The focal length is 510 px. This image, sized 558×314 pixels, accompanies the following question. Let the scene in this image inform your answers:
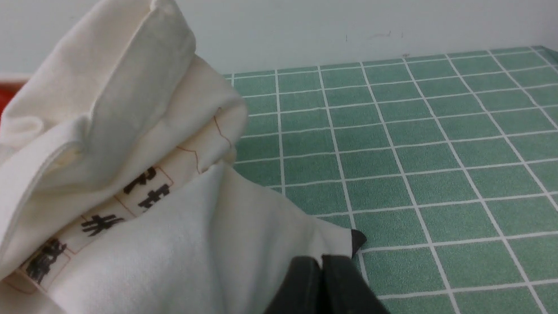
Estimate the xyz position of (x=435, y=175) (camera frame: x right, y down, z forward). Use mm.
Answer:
(148, 17, 481)

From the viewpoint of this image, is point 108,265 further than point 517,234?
No

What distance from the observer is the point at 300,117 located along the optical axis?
570 mm

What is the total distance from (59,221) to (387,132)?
0.363m

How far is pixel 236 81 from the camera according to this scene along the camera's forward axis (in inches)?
25.22

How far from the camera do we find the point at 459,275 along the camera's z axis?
15.28 inches

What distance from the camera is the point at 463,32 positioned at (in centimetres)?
63.7

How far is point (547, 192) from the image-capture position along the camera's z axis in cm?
45.3

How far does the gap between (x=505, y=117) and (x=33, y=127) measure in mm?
468

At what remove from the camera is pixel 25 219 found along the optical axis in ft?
0.802

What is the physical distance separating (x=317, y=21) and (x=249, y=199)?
1.136ft

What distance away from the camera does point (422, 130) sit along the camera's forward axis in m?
0.538

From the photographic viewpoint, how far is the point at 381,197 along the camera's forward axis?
1.517ft

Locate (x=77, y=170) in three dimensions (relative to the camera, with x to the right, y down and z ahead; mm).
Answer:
(-96, 6, 246)

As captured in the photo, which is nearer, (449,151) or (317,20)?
(449,151)

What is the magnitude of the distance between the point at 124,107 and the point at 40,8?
0.380m

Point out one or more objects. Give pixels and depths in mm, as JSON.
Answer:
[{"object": "cloth bag", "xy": [181, 265], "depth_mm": 254}]

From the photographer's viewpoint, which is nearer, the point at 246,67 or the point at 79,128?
the point at 79,128
